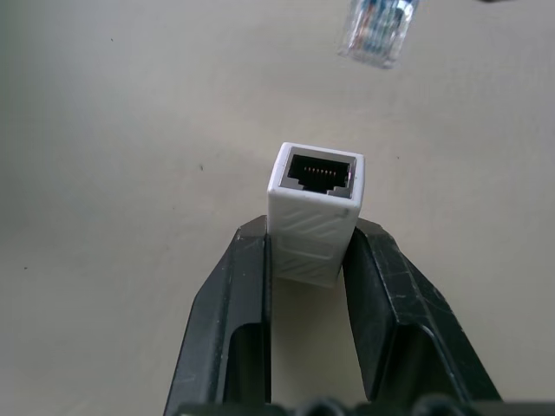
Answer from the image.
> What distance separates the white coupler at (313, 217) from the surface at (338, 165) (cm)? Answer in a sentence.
The segment joining the white coupler at (313, 217) and the surface at (338, 165) has a length of 1.5 cm.
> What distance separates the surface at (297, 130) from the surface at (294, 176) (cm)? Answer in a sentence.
The segment joining the surface at (297, 130) and the surface at (294, 176) has a length of 4.8 cm.
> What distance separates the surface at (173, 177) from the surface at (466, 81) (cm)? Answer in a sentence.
The segment joining the surface at (173, 177) and the surface at (466, 81) has a length of 12.5 cm.
